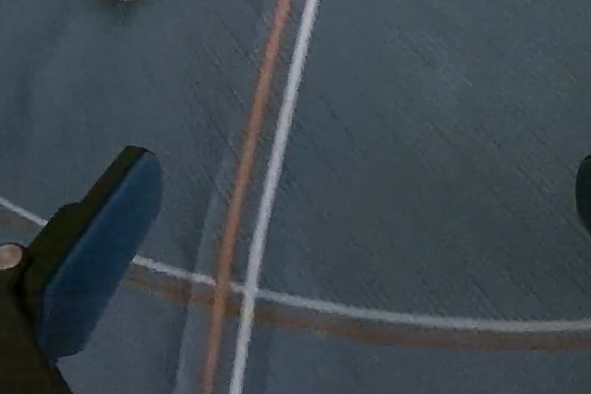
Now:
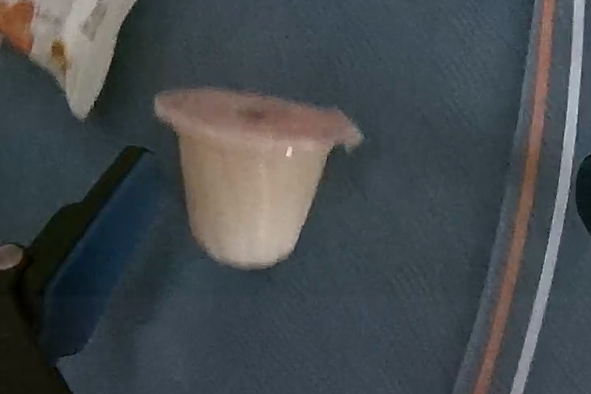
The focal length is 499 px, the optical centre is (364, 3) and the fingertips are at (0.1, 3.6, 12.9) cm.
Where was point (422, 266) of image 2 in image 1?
[218, 6]
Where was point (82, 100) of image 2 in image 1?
out of view
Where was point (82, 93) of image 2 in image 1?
out of view
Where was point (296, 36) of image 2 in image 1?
out of view
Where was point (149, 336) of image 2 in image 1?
[45, 73]
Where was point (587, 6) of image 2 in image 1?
out of view
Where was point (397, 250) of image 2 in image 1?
out of view
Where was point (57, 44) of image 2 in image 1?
out of view
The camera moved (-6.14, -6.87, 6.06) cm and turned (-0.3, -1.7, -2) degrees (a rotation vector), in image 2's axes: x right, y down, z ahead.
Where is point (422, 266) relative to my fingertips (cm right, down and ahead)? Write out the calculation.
Match in image 1: (218, 6)
Lens distortion: too large to triangulate
Estimated depth: about 11.4 cm
Right of the camera: about 1.5 cm
Down from the camera: about 6.7 cm
From the fingertips = (right, down, depth) - fingertips = (1.5, 6.7, 11.4) - (0.1, 3.6, 12.9) = (1.4, 3.1, -1.5) cm
Between the fingers? no
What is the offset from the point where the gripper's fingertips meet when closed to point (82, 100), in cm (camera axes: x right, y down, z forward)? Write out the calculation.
Match in image 1: out of view, so can't triangulate
Estimated depth: about 12.7 cm
Right of the camera: about -8.2 cm
Down from the camera: about 2.8 cm
From the fingertips = (right, down, depth) - fingertips = (-8.2, 2.8, 12.7) - (0.1, 3.6, 12.9) = (-8.3, -0.8, -0.2) cm
Between the fingers? no
